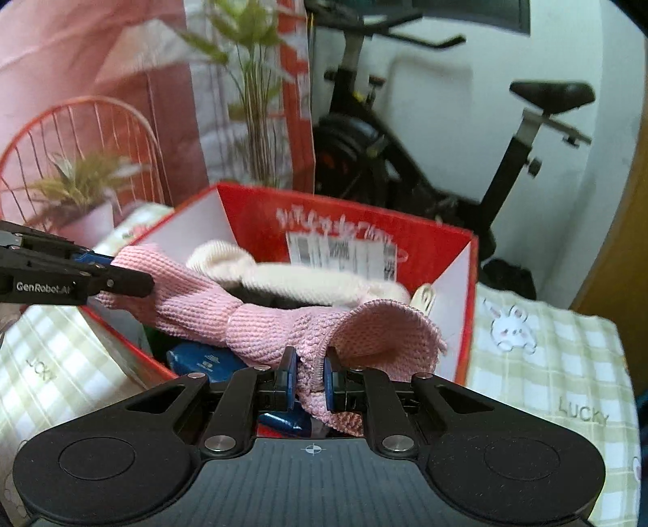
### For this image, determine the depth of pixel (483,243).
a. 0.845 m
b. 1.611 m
a.

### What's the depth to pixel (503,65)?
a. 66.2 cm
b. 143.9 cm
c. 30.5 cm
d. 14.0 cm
a.

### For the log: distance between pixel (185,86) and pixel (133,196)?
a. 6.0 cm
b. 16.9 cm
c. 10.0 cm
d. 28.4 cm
d.

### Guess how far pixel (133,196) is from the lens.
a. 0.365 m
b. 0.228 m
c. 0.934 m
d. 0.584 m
d.

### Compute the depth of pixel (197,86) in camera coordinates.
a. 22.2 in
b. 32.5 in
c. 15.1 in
a.

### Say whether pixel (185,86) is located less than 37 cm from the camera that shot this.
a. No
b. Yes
a.

